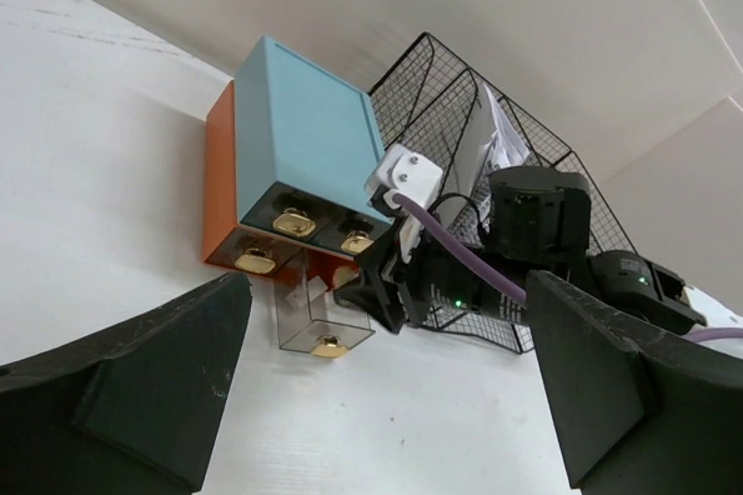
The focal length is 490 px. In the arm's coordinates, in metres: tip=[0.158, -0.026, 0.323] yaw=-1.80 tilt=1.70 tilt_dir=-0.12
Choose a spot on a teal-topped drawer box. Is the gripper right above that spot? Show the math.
Teal-topped drawer box: pixel (306, 134)
Where the gripper would land: below the image
Offset right in the image ≈ 0.026 m
Offset up in the image ≈ 0.341 m
Image right, in the arm's axes = (cos(yaw), sin(yaw)) = (cos(-1.80), sin(-1.80)) = (-0.227, -0.974)
Image up, in the arm's axes = (-sin(yaw), cos(yaw)) = (0.974, -0.227)
Move = offset right * image right + offset up * image up = 0.026 * (-0.227, -0.974) + 0.341 * (0.974, -0.227) = (0.326, -0.103) m
New position = tip + move = (0.158, -0.026) + (0.326, -0.103) = (0.484, -0.129) m
Distance to move = sqrt(0.326^2 + (-0.103)^2) = 0.342 m
Lined up (within 0.02 m)? 0.342 >= 0.02, so no
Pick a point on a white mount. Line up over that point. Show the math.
White mount: pixel (407, 178)
Where the gripper would land: below the image
Offset right in the image ≈ 0.070 m
Offset up in the image ≈ 0.190 m
Image right, in the arm's axes = (cos(yaw), sin(yaw)) = (cos(-1.80), sin(-1.80)) = (-0.227, -0.974)
Image up, in the arm's axes = (-sin(yaw), cos(yaw)) = (0.974, -0.227)
Move = offset right * image right + offset up * image up = 0.070 * (-0.227, -0.974) + 0.190 * (0.974, -0.227) = (0.169, -0.111) m
New position = tip + move = (0.158, -0.026) + (0.169, -0.111) = (0.327, -0.137) m
Distance to move = sqrt(0.169^2 + (-0.111)^2) = 0.202 m
Lined up already (within 0.02 m)? 0.202 >= 0.02, so no
